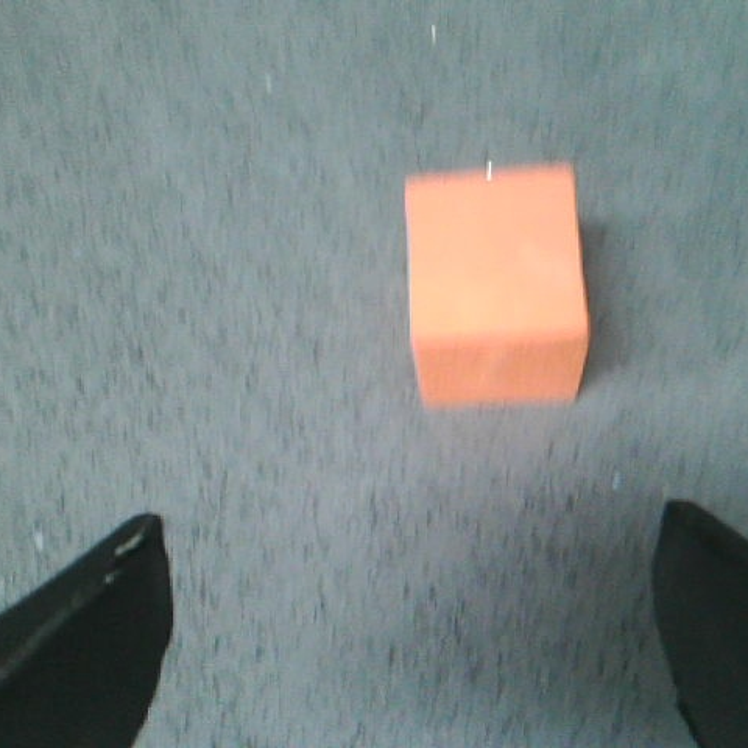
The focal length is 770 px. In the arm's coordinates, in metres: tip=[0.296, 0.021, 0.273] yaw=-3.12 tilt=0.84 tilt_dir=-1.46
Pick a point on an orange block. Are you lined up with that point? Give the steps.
Orange block: at (496, 276)
Spot straight below the gripper: (480, 670)
Error right in the picture ≈ 0.016 m
Error up in the picture ≈ 0.117 m
Picture right, in the arm's axes = (cos(yaw), sin(yaw)) = (cos(-3.12), sin(-3.12)) = (-1.000, -0.022)
Picture up, in the arm's axes = (-sin(yaw), cos(yaw)) = (0.022, -1.000)
Move = error right × picture right + error up × picture up = 0.016 × (-1.000, -0.022) + 0.117 × (0.022, -1.000) = (-0.013, -0.117) m
New position = tip + move = (0.296, 0.021) + (-0.013, -0.117) = (0.283, -0.096) m
Length of the move = √((-0.013)² + (-0.117)²) = 0.118 m
Lined up (within 0.02 m)? 0.118 ≥ 0.02, so no
